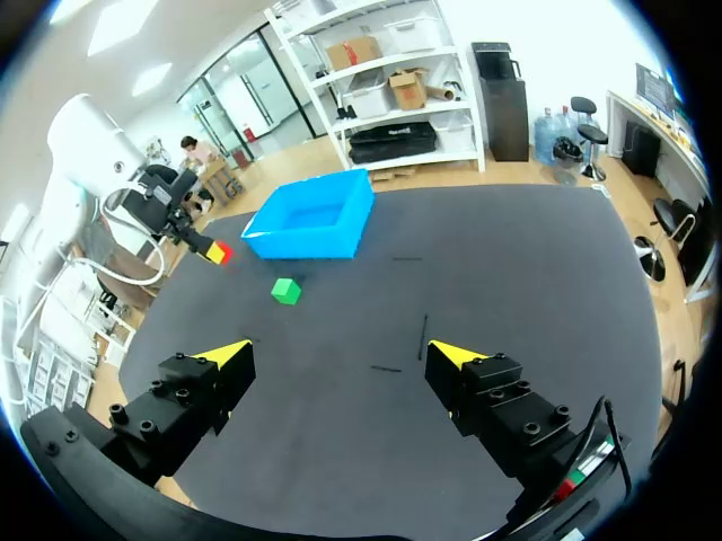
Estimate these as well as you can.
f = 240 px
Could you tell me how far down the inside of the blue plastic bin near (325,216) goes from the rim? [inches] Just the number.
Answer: 3
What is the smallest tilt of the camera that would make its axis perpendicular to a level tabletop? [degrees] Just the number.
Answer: 43
